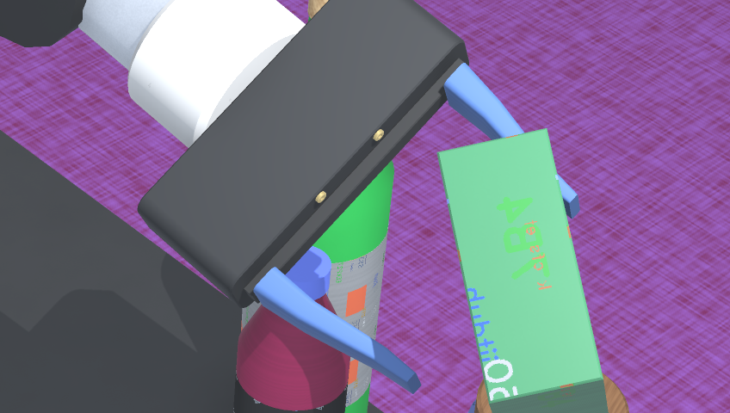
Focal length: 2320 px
Q1. Which of the box at column 522, row 277 and the bottle at column 291, row 355 is the camera farther from?
A1. The bottle.

Q2. Estimate depth: the point at column 268, row 347.
A2. 118.5 cm.

Q3. How far away does the point at column 621, row 202 sit from the point where this was shot?
A3. 284.4 cm.

Q4. Can you tell how far the point at column 644, row 326 is from the camera?
A4. 266.4 cm.

Q5. What's the length of the vector from the point at column 374, row 328 to the box at column 522, row 277?
A5. 47.6 cm.

Q6. What distance is there between the bottle at column 291, row 355 and the point at column 446, row 163?
A6. 36.4 cm.

